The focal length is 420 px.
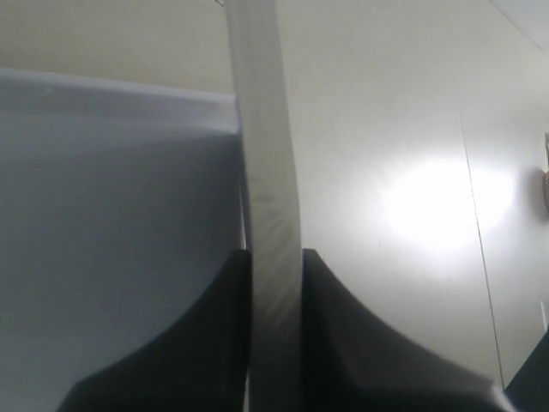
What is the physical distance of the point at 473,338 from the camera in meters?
0.549

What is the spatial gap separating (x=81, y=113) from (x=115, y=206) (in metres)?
0.053

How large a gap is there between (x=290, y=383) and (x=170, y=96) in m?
0.214

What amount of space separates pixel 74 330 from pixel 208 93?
169 millimetres

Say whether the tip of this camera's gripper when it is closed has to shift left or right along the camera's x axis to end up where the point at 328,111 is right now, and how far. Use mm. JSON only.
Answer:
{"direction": "right", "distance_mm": 50}

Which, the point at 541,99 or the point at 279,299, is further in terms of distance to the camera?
the point at 541,99

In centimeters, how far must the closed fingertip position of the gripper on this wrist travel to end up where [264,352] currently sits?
2.5

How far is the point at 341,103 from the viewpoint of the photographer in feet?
1.369

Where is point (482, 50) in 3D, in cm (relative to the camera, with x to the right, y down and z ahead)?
(38.4, -25.0, 78.2)

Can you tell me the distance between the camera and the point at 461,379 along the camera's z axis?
57 mm

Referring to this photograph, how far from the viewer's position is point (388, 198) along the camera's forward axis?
45.4cm

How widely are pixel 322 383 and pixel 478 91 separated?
2.500 feet

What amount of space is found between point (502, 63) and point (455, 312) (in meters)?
0.580

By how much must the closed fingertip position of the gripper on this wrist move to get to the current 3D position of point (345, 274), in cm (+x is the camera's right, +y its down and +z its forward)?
(6.3, 4.6, 25.9)

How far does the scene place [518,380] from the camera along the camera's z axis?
0.632m

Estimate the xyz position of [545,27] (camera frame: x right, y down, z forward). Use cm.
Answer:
(68.0, -39.8, 106.0)

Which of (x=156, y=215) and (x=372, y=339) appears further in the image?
(x=156, y=215)

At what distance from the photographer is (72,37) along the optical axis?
9.19 inches

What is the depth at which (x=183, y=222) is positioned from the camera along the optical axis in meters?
0.264

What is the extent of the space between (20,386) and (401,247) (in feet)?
1.203

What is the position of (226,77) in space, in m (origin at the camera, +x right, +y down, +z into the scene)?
(-0.034, -0.080, 0.310)

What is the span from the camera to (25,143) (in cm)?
20.9

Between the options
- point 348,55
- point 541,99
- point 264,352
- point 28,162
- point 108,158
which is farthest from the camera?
point 541,99

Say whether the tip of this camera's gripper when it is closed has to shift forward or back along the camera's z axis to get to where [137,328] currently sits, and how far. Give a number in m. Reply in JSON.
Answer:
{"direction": "forward", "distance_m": 0.113}

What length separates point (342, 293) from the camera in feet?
0.298

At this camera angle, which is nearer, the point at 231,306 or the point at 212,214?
the point at 231,306

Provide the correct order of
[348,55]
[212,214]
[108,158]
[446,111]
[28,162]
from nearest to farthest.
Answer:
1. [28,162]
2. [108,158]
3. [212,214]
4. [348,55]
5. [446,111]
